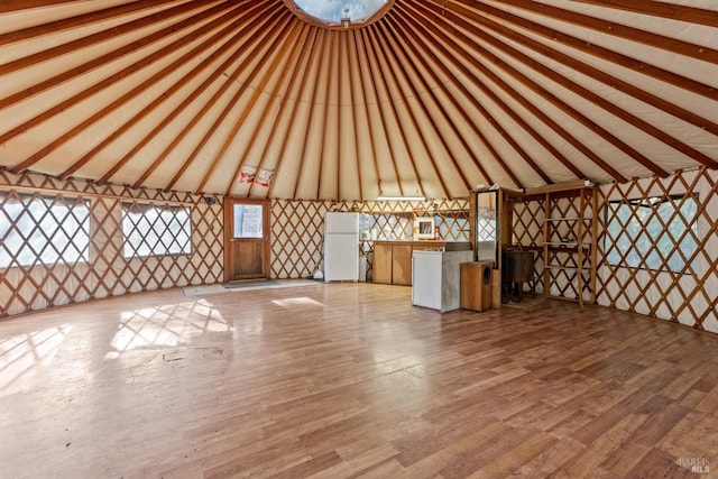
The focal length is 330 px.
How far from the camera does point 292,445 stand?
150cm

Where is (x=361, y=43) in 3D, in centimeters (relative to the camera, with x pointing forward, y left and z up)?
(338, -3, 204)

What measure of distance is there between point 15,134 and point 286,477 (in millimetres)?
4219

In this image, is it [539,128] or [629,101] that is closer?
[629,101]

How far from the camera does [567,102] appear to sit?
10.7 feet

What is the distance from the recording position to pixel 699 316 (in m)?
3.44

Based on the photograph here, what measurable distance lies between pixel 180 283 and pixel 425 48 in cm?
525

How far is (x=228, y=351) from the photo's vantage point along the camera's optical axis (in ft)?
8.86

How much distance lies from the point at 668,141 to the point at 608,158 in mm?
714

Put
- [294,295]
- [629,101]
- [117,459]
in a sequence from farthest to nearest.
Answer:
[294,295] > [629,101] > [117,459]

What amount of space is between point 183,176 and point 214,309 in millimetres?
2377

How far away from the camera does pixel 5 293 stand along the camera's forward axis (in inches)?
151

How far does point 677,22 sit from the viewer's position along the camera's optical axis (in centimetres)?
205

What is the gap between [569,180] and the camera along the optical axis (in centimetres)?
472

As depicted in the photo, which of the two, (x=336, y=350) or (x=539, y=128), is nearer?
(x=336, y=350)

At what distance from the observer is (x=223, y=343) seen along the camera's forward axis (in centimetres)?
288

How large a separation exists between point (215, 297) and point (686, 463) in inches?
194

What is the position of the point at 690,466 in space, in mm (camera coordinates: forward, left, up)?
(1388, -1413, -966)

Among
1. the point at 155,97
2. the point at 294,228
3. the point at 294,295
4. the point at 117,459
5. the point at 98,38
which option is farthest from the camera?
the point at 294,228

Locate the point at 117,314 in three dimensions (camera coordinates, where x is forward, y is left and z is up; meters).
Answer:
(3.87, 2.87, -0.89)

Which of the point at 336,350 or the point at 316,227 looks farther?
the point at 316,227

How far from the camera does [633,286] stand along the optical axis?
13.5 ft

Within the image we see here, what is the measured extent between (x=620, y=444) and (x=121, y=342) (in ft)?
11.9
